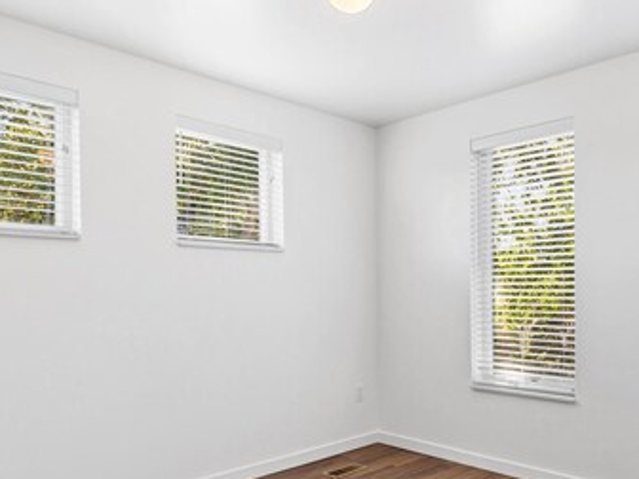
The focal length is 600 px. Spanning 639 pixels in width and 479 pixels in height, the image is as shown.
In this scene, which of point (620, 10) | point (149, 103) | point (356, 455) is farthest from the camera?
point (356, 455)

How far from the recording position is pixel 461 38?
3.25m

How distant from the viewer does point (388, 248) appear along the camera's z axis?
15.8 ft

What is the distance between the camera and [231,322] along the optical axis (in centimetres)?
397

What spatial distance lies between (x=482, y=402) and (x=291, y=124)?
241 centimetres

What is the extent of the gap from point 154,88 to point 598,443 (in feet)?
11.1

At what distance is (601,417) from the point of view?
3.31 meters

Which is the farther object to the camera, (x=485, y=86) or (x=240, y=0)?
(x=485, y=86)

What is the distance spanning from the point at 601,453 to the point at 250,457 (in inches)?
88.5

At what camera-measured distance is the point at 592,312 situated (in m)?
3.41

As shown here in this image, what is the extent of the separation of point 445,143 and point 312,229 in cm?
118

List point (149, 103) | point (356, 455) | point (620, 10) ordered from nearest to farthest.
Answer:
point (620, 10)
point (149, 103)
point (356, 455)

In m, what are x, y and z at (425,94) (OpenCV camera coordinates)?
(0.75, -1.01, 4.15)

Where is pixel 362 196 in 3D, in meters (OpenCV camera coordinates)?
(0.36, -0.34, 4.84)

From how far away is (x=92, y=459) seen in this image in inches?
131

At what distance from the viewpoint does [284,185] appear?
433 centimetres

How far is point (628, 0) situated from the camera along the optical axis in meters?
2.74

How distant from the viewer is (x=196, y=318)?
12.5 feet

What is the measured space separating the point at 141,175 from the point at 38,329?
101 cm

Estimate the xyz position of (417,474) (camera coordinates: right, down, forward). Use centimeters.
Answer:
(67, 160, 391)

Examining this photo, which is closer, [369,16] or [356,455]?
[369,16]

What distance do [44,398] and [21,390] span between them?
0.12 metres
